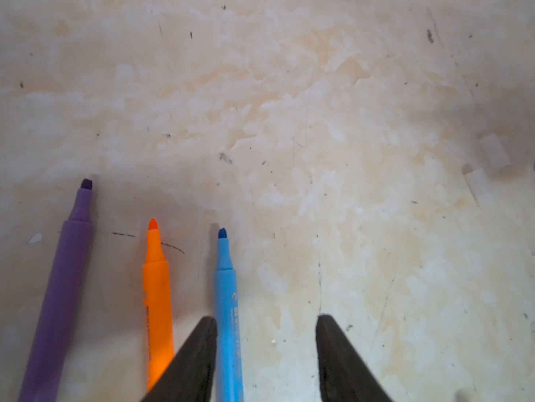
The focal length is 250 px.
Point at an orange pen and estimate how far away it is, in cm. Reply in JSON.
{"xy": [155, 269], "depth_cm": 14.8}
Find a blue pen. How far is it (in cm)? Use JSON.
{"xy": [230, 390], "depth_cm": 14.3}
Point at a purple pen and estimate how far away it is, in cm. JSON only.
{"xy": [58, 314], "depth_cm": 13.0}
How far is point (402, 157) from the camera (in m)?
0.244
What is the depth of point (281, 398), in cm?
15.8
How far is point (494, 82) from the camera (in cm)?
32.5
